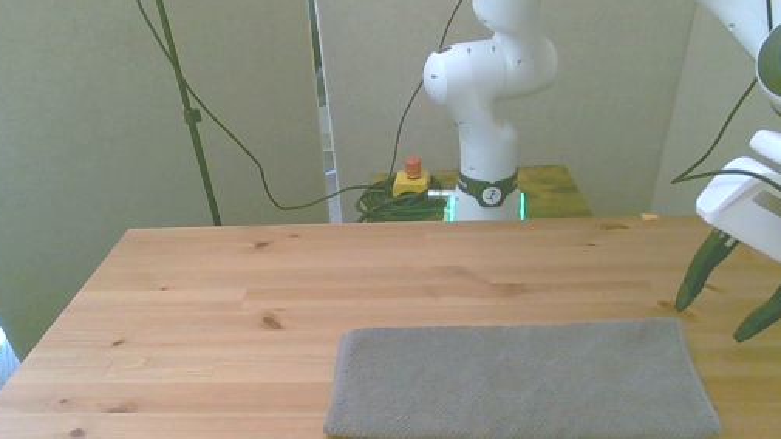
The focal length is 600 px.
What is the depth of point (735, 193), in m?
0.59
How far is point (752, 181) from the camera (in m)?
0.58
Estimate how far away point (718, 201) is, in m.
0.60
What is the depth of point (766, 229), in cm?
61.0
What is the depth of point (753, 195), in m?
0.59
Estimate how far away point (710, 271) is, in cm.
64.0
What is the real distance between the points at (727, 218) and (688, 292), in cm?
9.3
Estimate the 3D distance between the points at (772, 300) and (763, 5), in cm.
33.9
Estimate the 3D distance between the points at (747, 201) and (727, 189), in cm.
2.5
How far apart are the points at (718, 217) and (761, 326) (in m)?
0.15
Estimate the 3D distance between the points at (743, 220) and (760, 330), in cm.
14.5
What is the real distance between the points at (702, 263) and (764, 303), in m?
0.10
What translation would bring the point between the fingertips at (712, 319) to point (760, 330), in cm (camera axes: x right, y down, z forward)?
4.9, 1.1, -0.8
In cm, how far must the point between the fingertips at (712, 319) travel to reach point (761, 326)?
5.1
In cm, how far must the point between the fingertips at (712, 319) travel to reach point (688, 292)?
5.3
